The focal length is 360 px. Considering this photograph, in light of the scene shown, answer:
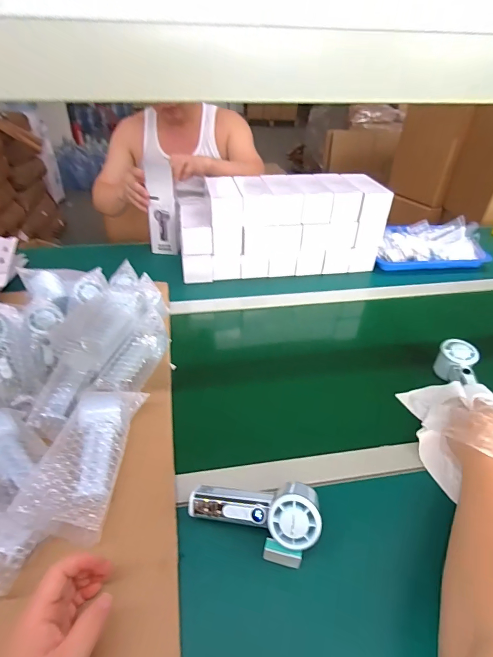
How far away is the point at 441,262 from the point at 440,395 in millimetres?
540

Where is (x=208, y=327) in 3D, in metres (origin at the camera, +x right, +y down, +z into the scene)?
(-0.105, -0.002, 1.001)

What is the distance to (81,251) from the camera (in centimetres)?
97.5

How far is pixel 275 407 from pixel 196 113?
0.990m

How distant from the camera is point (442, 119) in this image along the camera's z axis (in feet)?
5.975

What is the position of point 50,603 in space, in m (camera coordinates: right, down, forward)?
(-0.169, 0.237, 0.308)

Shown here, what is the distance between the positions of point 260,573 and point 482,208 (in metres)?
2.012

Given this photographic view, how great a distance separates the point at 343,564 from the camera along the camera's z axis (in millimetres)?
411

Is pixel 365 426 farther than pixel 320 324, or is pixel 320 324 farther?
pixel 320 324

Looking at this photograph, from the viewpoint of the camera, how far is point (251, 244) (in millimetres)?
873

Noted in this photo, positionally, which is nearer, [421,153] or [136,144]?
[136,144]

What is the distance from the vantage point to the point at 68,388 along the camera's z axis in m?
0.532

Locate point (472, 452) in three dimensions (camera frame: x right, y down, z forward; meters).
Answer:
(0.282, 0.155, 0.458)

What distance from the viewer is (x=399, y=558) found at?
16.02 inches

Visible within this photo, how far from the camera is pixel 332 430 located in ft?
2.017

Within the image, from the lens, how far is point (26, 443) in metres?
0.472

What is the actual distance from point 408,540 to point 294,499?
149mm

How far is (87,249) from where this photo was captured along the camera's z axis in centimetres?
98.1

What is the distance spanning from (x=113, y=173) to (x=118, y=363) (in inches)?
32.21

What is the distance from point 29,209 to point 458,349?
7.836 ft

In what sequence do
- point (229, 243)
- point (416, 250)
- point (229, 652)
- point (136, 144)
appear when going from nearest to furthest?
point (229, 652) → point (229, 243) → point (416, 250) → point (136, 144)

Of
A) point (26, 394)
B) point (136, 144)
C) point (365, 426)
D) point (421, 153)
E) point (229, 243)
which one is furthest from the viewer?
point (421, 153)

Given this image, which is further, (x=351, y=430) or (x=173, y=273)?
(x=173, y=273)
